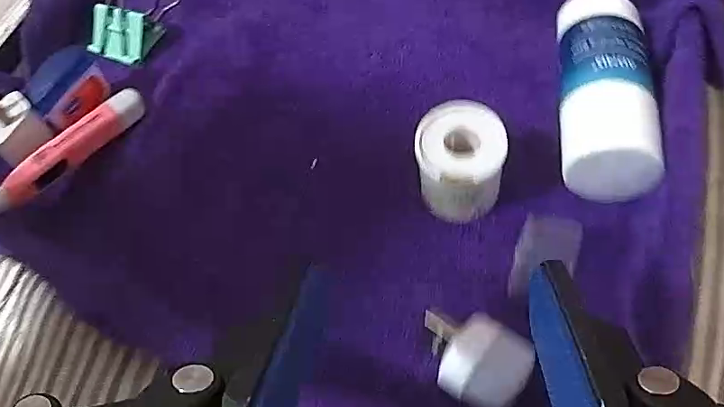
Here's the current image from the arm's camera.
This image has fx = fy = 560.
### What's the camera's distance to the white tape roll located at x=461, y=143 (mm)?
approx. 184 millimeters

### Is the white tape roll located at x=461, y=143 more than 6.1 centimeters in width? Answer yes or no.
no

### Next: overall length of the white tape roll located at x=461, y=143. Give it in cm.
approx. 4.2 centimeters

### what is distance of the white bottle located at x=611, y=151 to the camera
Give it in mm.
approx. 170 millimeters

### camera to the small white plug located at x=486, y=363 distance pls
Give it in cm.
approx. 14.6 centimeters

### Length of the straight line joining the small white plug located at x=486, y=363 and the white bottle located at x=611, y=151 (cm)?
approx. 7.6 centimeters

